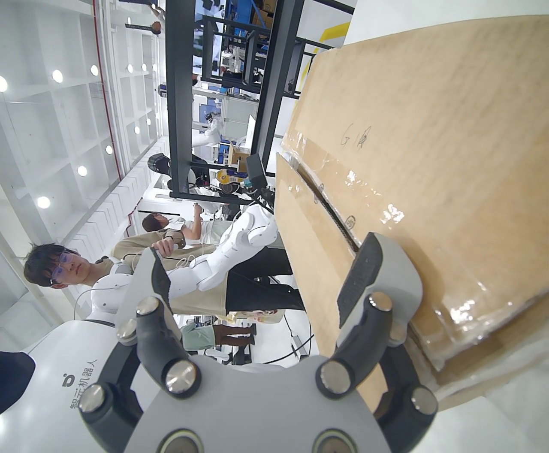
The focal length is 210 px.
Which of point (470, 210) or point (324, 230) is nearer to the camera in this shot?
point (470, 210)

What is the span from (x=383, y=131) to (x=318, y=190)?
2.97 inches

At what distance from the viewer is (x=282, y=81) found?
653mm

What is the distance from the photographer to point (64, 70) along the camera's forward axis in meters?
3.771

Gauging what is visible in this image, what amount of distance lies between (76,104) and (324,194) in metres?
6.384

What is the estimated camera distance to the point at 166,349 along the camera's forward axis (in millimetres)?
66

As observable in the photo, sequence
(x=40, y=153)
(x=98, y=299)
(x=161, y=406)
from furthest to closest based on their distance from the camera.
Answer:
1. (x=40, y=153)
2. (x=98, y=299)
3. (x=161, y=406)

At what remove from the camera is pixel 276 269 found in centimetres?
109.1

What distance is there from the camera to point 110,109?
4836 millimetres

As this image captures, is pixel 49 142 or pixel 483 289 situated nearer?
pixel 483 289

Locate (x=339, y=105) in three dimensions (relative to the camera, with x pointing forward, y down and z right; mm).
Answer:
(171, -104, 60)

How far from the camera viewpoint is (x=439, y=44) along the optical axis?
3.39 inches

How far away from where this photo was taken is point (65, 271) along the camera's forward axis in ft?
2.872

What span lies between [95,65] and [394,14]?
22.529 feet

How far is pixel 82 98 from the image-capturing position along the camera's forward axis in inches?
170.69

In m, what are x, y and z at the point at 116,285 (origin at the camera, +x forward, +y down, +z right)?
(0.505, 0.136, -0.366)

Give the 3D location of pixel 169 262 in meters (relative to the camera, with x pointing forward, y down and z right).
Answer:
(0.893, 0.145, -0.418)

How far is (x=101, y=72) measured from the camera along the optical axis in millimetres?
4544

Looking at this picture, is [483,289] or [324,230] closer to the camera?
[483,289]

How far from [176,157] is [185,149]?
121 mm

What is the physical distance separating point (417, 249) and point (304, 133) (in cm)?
18.5

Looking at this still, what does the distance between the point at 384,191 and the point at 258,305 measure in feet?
3.174

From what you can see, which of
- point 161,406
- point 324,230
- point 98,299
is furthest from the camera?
point 98,299
